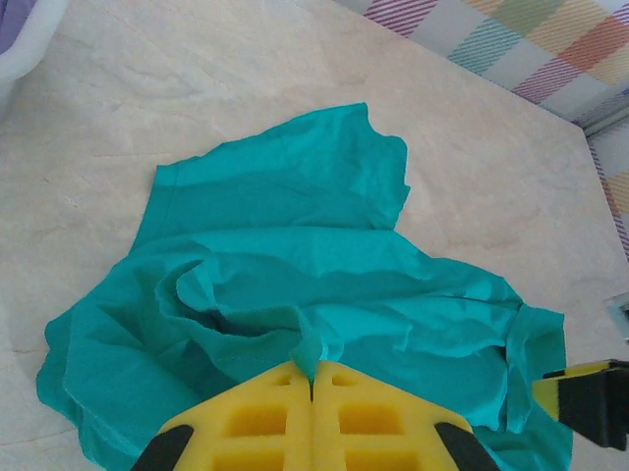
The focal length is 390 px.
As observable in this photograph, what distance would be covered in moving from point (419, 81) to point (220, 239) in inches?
16.53

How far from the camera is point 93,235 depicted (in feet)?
0.943

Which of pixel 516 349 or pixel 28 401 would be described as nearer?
pixel 28 401

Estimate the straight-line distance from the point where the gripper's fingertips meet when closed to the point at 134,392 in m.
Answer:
0.179

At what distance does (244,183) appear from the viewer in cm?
35.8

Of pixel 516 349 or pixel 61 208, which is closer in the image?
pixel 61 208

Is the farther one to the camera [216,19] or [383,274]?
[216,19]

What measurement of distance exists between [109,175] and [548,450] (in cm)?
50.2

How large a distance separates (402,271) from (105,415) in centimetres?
29.0

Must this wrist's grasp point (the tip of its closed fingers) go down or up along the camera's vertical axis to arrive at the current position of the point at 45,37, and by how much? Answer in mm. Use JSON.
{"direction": "up", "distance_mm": 147}

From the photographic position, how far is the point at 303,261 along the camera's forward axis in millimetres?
347

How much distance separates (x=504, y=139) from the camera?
632 mm

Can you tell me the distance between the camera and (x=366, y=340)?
0.347 metres

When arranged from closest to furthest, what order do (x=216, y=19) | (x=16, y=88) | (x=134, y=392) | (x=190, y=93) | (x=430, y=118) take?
1. (x=134, y=392)
2. (x=16, y=88)
3. (x=190, y=93)
4. (x=216, y=19)
5. (x=430, y=118)

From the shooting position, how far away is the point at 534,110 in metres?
0.728

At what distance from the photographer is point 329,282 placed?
0.356 metres

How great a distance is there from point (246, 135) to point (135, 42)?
0.440 feet

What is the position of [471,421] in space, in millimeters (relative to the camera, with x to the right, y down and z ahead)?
(152, 173, 357)

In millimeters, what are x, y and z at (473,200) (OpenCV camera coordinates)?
(227, -50, 530)

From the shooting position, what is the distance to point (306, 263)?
1.141ft

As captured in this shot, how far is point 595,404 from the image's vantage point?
1.031ft

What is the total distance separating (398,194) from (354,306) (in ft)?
0.523

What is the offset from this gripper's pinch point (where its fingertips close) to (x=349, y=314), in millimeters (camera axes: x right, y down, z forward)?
(35, 33, 246)

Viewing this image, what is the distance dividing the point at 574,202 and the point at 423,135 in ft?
1.160

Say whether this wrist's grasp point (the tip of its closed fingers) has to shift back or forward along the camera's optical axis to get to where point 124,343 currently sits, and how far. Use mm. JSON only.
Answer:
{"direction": "forward", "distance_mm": 153}

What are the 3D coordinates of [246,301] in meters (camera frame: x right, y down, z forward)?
(-0.050, 0.052, 0.308)

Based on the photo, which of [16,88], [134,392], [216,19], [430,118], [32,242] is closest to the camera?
[134,392]
